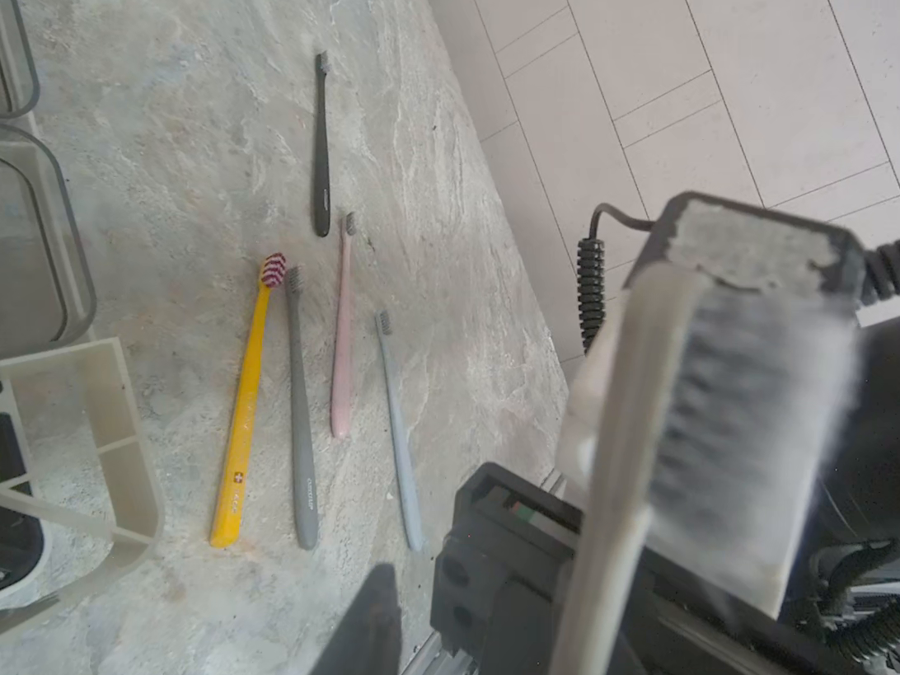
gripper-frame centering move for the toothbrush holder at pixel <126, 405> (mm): left 122, then down 39
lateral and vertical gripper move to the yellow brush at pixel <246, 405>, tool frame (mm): left 145, then down 140
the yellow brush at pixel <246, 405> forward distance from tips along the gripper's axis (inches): 8.2
